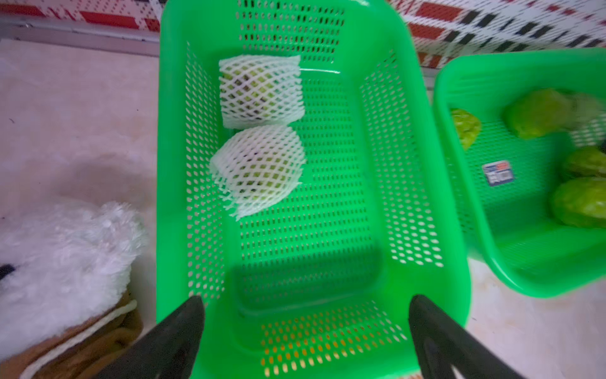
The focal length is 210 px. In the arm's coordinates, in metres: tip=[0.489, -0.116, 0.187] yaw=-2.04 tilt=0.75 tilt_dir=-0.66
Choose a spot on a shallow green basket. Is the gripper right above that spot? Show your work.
Shallow green basket: at (306, 277)
Spot straight below the gripper: (280, 271)
Error right in the picture: about 0.032 m
Error up in the picture: about -0.007 m
Picture right, in the arm's axes = (cos(yaw), sin(yaw)) = (cos(-2.04), sin(-2.04)) = (-0.452, -0.892)
Picture up, in the arm's axes = (-sin(yaw), cos(yaw)) = (0.892, -0.452)
Move = error right * picture right + error up * picture up = 0.032 * (-0.452, -0.892) + (-0.007) * (0.892, -0.452) = (-0.021, -0.025) m
New position = tip + move = (0.489, -0.116) + (-0.021, -0.025) = (0.468, -0.141) m
Distance to move = sqrt((-0.021)^2 + (-0.025)^2) = 0.033 m
Lined up (within 0.02 m)? 0.033 >= 0.02, so no
